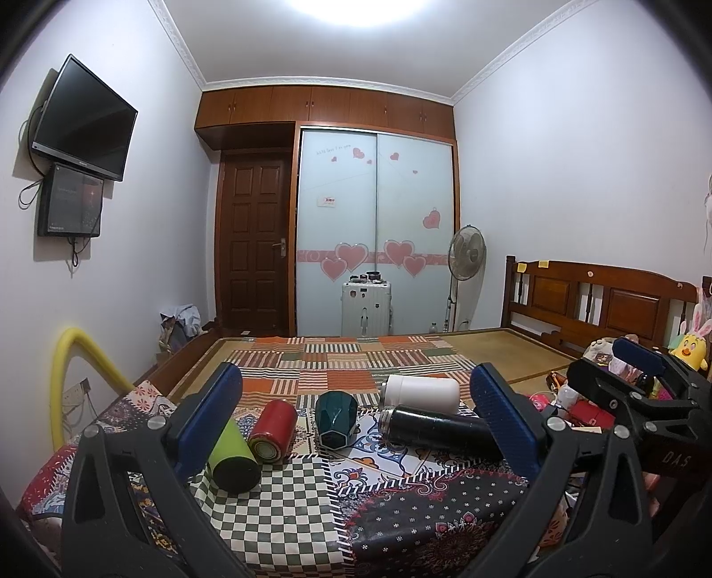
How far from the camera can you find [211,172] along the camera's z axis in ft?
8.55

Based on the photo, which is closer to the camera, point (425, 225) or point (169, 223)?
point (169, 223)

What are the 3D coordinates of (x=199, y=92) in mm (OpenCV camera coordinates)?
(-1508, -1865, 1798)

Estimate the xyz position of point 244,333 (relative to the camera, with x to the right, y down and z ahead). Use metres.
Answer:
(-1.255, 0.522, 2.868)

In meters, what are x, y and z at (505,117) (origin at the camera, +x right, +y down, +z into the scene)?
(1.149, -1.309, 1.576)

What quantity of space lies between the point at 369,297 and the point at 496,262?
1.04m

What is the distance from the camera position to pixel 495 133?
68.67 inches

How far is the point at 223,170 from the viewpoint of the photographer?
2.63 m

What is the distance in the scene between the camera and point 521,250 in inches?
64.23

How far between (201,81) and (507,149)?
2765 mm

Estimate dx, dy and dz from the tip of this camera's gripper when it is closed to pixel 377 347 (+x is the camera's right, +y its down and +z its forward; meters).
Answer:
(0.112, 0.288, 1.311)

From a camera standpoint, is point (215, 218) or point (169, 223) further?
point (215, 218)

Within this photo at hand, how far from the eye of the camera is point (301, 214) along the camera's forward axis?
2.28 m

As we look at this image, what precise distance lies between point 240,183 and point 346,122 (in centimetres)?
135.1

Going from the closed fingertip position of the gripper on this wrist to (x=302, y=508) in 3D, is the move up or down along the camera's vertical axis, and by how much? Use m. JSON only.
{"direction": "down", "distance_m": 0.234}

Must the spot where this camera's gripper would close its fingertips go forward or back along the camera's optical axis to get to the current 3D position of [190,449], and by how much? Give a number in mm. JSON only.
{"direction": "back", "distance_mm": 68}

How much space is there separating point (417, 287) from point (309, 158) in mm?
1539

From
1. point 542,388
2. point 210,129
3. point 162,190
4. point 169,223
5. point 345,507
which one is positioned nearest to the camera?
point 345,507

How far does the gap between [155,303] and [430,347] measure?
74.58 inches

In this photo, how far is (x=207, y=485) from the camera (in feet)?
0.79

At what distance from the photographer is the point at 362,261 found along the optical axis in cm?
240.5

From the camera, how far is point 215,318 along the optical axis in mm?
2819

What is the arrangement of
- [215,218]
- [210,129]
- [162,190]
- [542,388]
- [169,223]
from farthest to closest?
[215,218] → [210,129] → [169,223] → [162,190] → [542,388]

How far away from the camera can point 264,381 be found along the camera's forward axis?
3.226ft

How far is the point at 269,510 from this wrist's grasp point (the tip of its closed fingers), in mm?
278

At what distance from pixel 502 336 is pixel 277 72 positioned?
2884 mm

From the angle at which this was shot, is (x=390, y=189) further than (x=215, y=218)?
No
